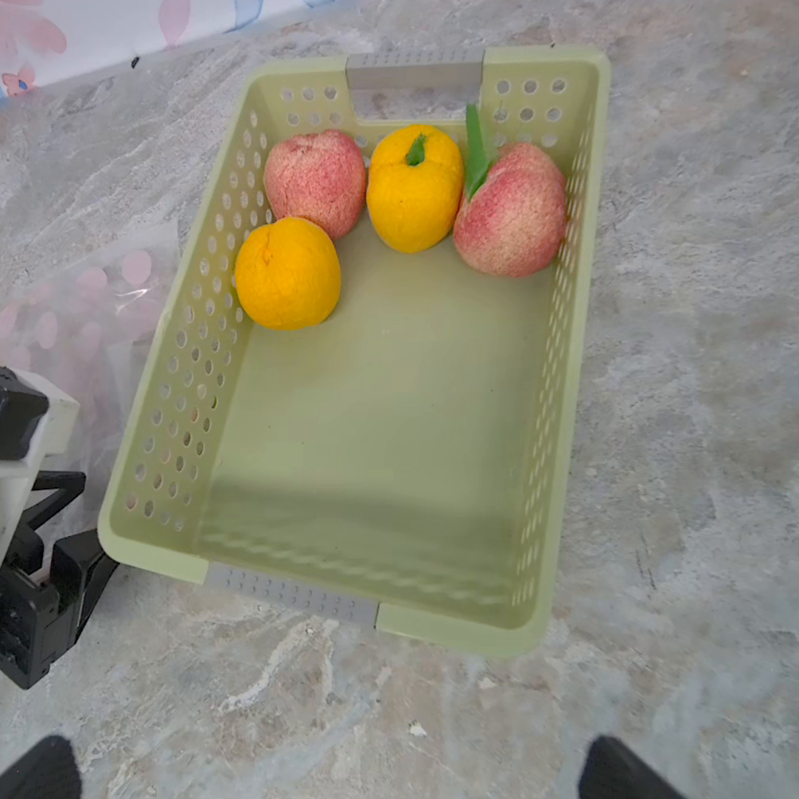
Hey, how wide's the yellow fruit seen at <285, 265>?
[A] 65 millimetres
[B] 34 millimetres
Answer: A
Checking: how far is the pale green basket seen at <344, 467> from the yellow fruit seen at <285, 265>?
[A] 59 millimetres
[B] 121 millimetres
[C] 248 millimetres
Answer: B
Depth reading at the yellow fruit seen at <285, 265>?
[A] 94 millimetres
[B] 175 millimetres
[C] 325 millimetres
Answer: C
